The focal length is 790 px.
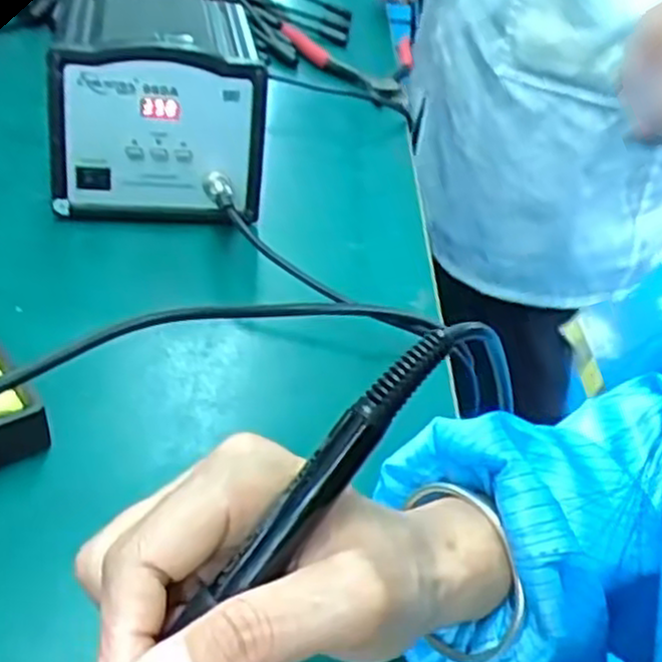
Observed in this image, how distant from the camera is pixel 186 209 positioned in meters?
0.527

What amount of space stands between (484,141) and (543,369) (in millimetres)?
328

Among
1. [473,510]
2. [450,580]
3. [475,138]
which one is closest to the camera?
[450,580]

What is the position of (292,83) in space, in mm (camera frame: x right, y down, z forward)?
(-34, -220, 710)

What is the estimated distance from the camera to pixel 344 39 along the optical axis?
896 mm

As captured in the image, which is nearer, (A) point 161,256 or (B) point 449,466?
(B) point 449,466

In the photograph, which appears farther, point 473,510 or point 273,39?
point 273,39

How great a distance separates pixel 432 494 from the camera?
11.60 inches

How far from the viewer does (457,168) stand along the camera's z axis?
839 millimetres

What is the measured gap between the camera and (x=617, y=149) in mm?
780

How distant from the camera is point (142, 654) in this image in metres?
0.198

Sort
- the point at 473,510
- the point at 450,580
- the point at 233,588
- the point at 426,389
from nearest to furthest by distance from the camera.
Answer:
the point at 233,588, the point at 450,580, the point at 473,510, the point at 426,389

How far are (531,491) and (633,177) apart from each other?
650 millimetres

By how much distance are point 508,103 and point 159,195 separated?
41.6 centimetres

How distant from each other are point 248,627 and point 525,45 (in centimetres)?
70.4

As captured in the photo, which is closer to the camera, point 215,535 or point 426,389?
point 215,535

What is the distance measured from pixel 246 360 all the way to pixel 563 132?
1.547 feet

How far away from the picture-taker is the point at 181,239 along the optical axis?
0.531 meters

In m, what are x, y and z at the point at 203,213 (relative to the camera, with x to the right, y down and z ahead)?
(-0.085, -0.078, 0.528)

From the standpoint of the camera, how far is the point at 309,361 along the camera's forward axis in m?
0.443

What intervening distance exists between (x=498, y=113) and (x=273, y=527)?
66.7 centimetres

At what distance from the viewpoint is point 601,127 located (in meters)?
0.764

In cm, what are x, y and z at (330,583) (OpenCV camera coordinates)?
(0.0, 6.3, 19.8)
